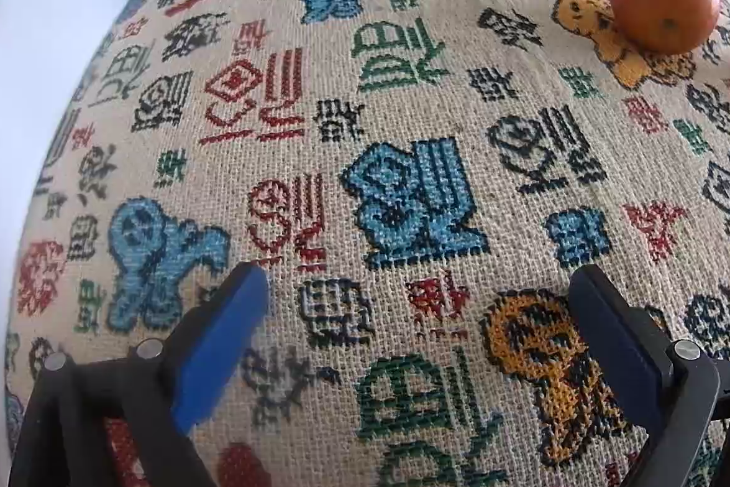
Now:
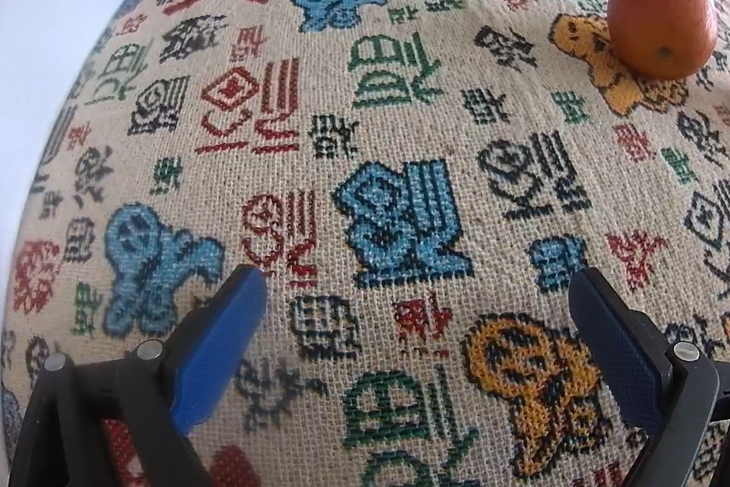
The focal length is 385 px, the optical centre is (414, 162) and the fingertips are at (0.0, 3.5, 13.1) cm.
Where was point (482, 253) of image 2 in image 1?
[498, 229]
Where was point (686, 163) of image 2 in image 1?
[699, 134]
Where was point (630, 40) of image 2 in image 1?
[634, 14]
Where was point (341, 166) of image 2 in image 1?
[348, 148]
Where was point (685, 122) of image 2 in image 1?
[695, 94]
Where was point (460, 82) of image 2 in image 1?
[465, 62]
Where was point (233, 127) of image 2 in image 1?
[237, 116]
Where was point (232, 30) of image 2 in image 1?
[233, 26]
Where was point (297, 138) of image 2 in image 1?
[303, 124]
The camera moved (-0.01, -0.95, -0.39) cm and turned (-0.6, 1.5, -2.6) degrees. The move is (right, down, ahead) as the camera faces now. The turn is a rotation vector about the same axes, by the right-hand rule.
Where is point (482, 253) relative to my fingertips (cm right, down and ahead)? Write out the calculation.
In image 1: (498, 229)
Lens distortion: small
Without the rotation = (498, 229) rotated by (0.6, -1.5, 2.6) degrees = (484, 228)
Parallax in y = 228 − 253 = -25 px
Pixels from centre = 228 − 162 = 66 px
Depth = (focal length × move down − pixels from centre × move ahead) / parallax = (385 × (-0.95) − 66 × (-0.39)) / (-25) = (-365.75 − (-25.74)) / (-25) = -340.01 / (-25) = 13.6 cm
Right of the camera = (x − centre x) × depth / focal length = (482 − 414) × 13.6 / 385 = 2.4 cm
Down from the camera = (y − centre y) × depth / focal length = (253 − 162) × 13.6 / 385 = 3.2 cm
From the fingertips = (right, down, depth) − fingertips = (2.4, 3.2, 13.6) − (0.0, 3.5, 13.1) = (2.4, -0.3, 0.5) cm
Between the fingers? maybe
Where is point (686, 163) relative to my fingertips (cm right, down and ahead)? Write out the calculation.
In image 1: (699, 134)
Lens distortion: too large to triangulate
Depth by eye ≈ 15.5 cm
Right of the camera ≈ 13.4 cm
Down from the camera ≈ 0.1 cm
From the fingertips = (right, down, depth) − fingertips = (13.4, 0.1, 15.5) − (0.0, 3.5, 13.1) = (13.4, -3.4, 2.4) cm
Between the fingers? no
